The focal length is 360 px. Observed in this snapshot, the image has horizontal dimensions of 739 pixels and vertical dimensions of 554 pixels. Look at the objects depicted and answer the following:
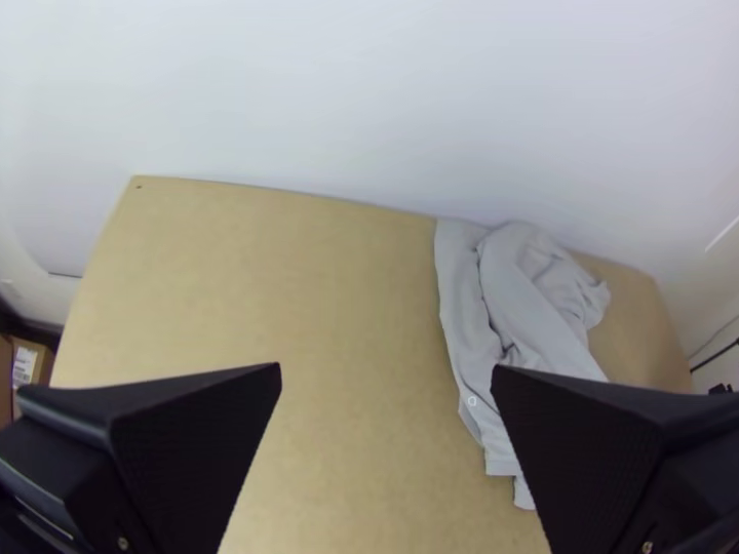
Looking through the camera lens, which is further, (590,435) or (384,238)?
(384,238)

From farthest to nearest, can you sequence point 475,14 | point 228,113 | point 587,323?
point 587,323 → point 228,113 → point 475,14

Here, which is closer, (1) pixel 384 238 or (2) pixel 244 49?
(2) pixel 244 49

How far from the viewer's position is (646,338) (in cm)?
59.8

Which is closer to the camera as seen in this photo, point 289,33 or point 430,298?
point 289,33

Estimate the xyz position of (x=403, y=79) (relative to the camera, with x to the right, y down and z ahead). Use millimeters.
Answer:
(40, -246, 391)

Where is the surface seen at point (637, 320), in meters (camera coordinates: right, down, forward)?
(0.595, 0.096, 0.620)

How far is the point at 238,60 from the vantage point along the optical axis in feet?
1.14

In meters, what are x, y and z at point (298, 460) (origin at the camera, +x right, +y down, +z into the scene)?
(-0.075, 0.188, 0.325)

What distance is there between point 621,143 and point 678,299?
0.97m

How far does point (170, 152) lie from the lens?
444mm

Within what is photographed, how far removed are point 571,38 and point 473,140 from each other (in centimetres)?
21.3

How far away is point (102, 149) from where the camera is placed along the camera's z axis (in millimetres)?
410

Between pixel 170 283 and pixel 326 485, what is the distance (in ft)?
0.97

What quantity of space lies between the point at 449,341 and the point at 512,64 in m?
0.37

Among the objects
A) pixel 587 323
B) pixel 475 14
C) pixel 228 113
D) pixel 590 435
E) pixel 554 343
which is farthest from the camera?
pixel 587 323

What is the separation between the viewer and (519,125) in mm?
446

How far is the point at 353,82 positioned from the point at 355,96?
0.070 feet

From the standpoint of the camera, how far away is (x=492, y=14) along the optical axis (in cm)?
31.1

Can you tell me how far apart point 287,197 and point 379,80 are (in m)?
0.22

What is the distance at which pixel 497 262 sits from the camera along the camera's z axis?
1.711 ft

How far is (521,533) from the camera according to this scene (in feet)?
1.06

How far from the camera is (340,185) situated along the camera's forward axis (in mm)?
534
